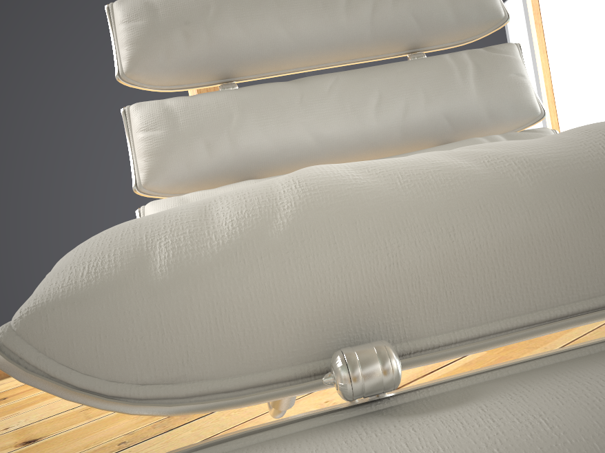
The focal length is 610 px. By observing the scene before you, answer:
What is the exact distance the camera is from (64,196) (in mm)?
1746

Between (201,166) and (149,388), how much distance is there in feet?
1.76

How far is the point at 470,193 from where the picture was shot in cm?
28

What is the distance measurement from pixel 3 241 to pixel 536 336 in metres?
1.66

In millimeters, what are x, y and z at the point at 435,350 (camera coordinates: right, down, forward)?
(57, 53, 262)

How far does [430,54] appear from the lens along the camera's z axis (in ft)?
8.32

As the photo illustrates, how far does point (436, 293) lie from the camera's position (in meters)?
0.26

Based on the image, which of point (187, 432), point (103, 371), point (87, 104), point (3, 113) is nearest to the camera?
point (103, 371)

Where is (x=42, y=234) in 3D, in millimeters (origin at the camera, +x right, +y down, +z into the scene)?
(-718, 21, 1715)

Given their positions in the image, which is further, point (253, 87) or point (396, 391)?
point (253, 87)

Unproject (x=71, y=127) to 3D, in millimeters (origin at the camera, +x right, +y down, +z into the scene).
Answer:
(-661, -283, 1759)

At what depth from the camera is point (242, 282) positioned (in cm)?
25

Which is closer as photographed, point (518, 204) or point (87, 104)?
point (518, 204)

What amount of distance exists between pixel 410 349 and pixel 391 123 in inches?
22.2

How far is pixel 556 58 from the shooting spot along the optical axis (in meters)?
2.98

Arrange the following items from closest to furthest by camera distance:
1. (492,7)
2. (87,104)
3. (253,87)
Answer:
(253,87)
(492,7)
(87,104)

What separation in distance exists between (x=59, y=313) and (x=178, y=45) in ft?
2.02

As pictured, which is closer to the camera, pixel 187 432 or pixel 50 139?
pixel 187 432

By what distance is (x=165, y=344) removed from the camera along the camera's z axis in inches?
9.8

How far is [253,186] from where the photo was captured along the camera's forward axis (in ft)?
0.96

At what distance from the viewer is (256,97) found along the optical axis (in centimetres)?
77

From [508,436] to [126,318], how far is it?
0.15 meters

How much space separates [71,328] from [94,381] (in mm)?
22
